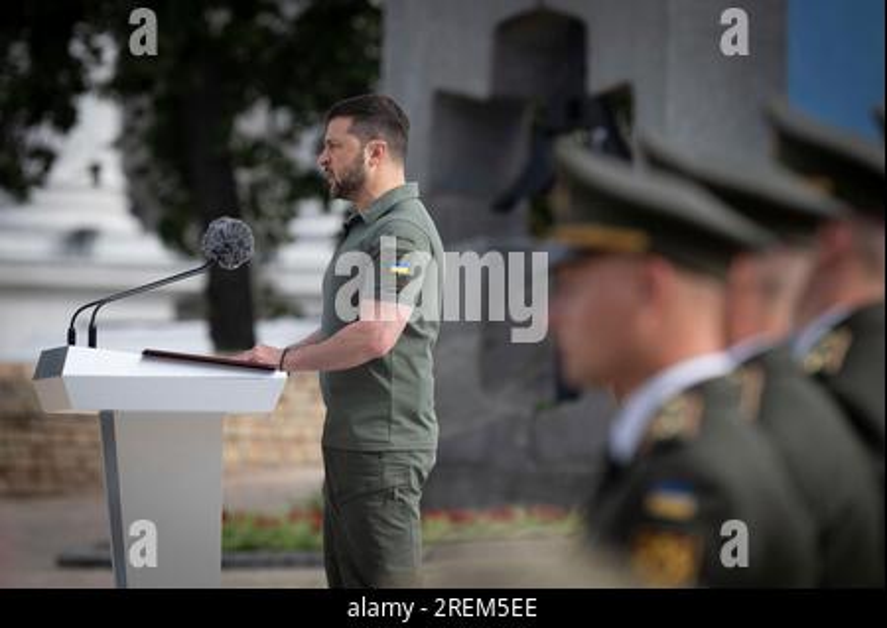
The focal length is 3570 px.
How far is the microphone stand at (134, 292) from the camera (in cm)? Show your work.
Edge pixels: (87, 345), (207, 262)
True span ≈ 34.4 cm
Span in pixels = √((207 - 87)² + (345 - 262)²) = 146 px
Depth = focal length × true span / span in pixels = 3570 × 34.4 / 146 = 841.2 cm
